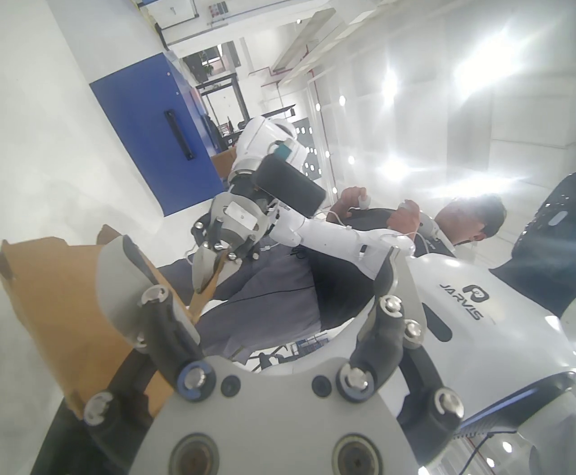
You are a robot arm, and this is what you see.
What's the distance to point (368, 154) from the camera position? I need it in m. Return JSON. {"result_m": 6.38}
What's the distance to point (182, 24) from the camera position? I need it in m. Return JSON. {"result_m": 4.62}
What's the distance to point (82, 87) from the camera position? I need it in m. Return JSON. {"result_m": 0.43}
